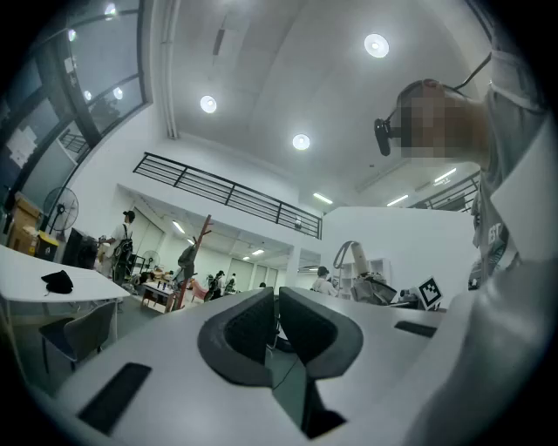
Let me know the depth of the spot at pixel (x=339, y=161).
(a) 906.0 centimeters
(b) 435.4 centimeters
(b)
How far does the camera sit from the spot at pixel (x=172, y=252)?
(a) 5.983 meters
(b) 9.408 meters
(a)
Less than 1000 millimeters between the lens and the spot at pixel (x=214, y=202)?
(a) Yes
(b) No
(b)
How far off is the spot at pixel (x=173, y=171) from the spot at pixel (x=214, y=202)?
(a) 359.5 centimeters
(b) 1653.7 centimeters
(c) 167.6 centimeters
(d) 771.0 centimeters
(c)
